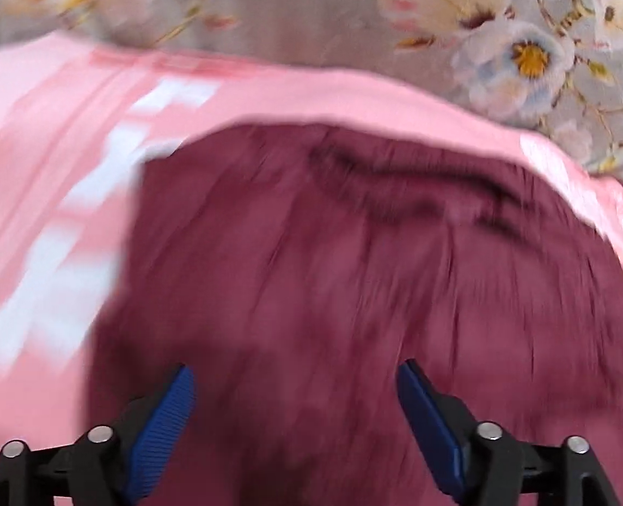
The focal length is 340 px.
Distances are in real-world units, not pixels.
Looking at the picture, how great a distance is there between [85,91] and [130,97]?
0.061 m

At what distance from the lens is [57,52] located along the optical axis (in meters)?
0.299

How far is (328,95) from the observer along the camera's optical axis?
0.384m

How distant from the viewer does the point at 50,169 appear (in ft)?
0.808

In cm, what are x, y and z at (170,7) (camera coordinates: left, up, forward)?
(18.3, 33.7, 33.3)

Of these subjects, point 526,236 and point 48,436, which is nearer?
point 48,436

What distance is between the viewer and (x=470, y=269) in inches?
9.13

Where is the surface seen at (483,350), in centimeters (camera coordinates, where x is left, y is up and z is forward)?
(-11.4, -6.2, 19.4)

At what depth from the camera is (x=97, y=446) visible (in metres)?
0.058

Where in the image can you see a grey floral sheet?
(539,30)

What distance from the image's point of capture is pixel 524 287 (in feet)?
0.764

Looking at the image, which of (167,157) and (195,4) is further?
(195,4)

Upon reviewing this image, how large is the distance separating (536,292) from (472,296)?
7.4 centimetres

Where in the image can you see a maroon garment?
(348,275)

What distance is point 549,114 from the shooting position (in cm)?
45.1

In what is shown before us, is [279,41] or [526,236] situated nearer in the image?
[526,236]

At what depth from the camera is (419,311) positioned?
0.676 feet

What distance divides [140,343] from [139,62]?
0.414 m

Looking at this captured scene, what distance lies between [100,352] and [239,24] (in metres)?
0.423
